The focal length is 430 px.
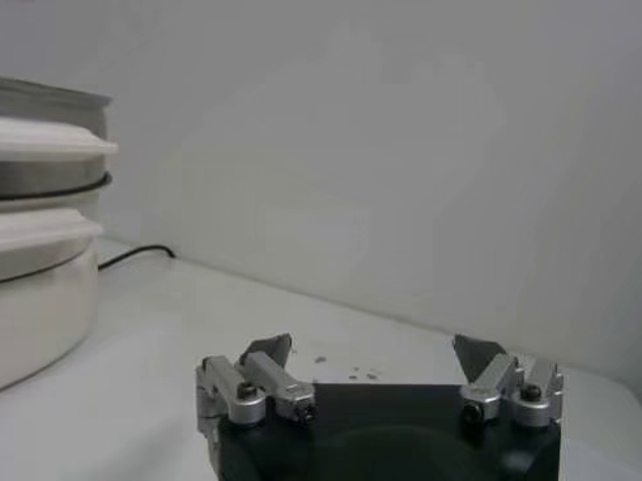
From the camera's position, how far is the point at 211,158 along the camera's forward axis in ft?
2.046

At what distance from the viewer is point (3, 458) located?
0.280 meters

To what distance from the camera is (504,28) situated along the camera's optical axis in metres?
0.459

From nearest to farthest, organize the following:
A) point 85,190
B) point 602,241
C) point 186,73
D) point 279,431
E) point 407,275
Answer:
point 279,431 → point 85,190 → point 602,241 → point 407,275 → point 186,73

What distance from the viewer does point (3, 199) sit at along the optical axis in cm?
28.6

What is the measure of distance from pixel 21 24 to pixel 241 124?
42.1cm

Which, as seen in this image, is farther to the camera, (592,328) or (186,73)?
(186,73)

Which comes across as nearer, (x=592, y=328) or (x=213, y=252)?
(x=592, y=328)

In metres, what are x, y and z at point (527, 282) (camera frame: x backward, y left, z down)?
(-0.505, -0.250, 0.051)

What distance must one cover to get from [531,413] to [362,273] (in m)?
0.435

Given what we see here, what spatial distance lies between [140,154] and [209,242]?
16.9 cm

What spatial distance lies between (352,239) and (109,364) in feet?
1.020

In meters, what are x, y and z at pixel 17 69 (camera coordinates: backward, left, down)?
(-0.737, 0.487, -0.275)

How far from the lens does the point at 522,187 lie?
1.591 feet

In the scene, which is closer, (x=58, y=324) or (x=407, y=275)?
(x=58, y=324)

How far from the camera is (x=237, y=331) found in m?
0.481

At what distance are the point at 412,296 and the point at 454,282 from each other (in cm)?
5.7

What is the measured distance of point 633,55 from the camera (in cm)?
42.2

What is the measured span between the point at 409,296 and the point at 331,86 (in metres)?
0.285

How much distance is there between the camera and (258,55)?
57.7 centimetres

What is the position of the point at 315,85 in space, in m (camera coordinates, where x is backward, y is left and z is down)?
(-0.552, 0.006, -0.196)

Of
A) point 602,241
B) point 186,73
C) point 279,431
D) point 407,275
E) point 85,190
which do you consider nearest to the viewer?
point 279,431

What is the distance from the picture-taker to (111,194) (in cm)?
70.3
